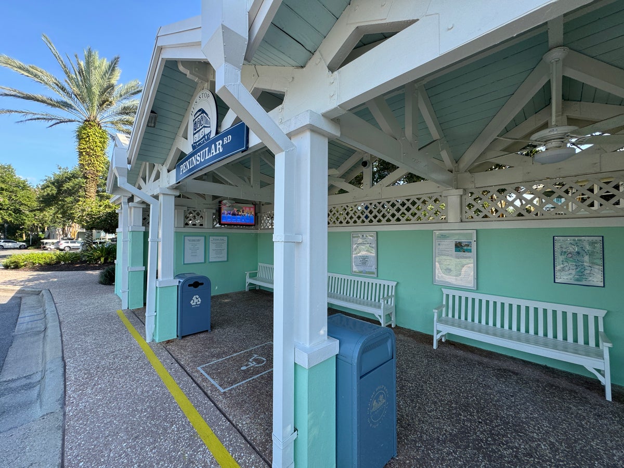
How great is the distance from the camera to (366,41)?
2.30 metres

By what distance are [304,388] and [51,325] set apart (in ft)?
19.7

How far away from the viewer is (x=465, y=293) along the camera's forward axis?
4.08 metres

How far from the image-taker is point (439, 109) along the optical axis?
11.8 feet

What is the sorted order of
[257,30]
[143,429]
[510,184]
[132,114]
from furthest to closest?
[132,114], [510,184], [143,429], [257,30]

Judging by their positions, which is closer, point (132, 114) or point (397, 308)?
point (397, 308)

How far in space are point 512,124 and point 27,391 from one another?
7.39m

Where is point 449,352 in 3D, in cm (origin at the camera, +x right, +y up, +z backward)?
(207, -179, -384)

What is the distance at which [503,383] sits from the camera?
9.91 ft

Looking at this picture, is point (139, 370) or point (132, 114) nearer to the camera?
point (139, 370)

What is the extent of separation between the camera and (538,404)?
2648 millimetres

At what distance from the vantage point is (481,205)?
405cm

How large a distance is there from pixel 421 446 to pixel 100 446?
266 centimetres

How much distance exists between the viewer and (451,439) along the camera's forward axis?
2.16m

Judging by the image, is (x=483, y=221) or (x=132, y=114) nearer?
(x=483, y=221)

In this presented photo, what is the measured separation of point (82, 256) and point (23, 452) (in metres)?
14.0

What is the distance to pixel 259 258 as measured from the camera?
830cm

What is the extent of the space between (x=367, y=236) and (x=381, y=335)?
12.3 feet

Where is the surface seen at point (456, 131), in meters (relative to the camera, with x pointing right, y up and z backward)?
(2.25, 1.59, -3.96)

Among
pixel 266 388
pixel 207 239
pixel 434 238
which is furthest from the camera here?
pixel 207 239

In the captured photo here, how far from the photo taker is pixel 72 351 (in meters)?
3.78

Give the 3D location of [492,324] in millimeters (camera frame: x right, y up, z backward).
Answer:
(2686, -1345, -3781)

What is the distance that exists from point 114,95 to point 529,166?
16.0 meters
